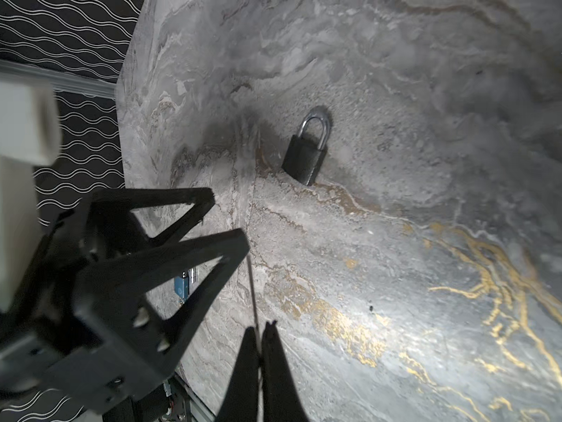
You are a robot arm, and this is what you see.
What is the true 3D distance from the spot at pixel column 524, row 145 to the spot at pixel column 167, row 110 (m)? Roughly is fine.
Around 0.44 m, point to point.
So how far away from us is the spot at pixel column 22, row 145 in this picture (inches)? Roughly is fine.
Somewhere near 3 in.
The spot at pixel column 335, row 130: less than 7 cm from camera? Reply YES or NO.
NO
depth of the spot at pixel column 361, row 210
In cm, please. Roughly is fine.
The camera is 17 cm from the spot at pixel column 361, row 210.
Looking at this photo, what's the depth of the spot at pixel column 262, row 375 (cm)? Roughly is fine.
Close to 7 cm.
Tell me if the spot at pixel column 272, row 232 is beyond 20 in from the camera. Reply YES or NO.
NO
